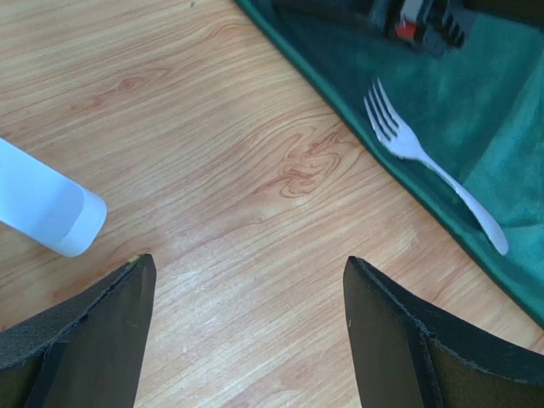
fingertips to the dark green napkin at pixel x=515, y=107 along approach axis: 20 centimetres
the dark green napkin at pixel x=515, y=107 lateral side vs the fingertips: Right
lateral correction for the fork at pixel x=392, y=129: Right
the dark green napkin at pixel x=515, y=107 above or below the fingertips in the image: Above
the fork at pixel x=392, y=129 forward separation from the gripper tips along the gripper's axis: 15 centimetres
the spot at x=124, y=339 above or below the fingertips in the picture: Below
